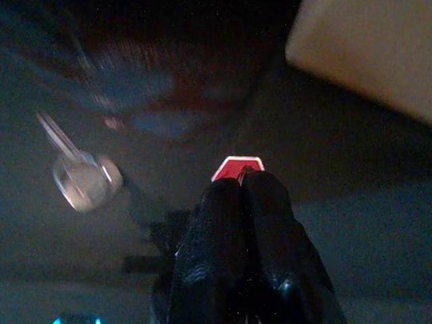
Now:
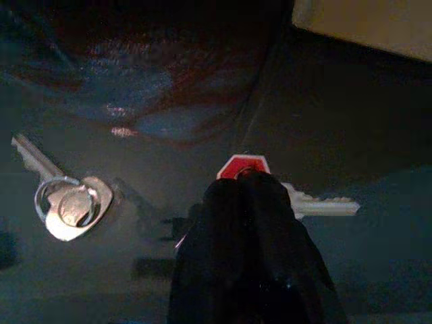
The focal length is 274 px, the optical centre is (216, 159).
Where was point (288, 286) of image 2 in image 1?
on the gripper
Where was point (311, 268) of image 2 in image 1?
on the gripper
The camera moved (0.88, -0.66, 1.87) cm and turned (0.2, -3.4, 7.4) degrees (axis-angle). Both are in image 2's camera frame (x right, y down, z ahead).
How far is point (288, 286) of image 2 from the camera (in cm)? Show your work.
Match in image 1: it moves with the camera, so can't triangulate
Depth by eye ≈ 5.5 cm
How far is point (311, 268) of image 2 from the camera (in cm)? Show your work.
Match in image 1: it moves with the camera, so can't triangulate
Depth by eye ≈ 5.9 cm
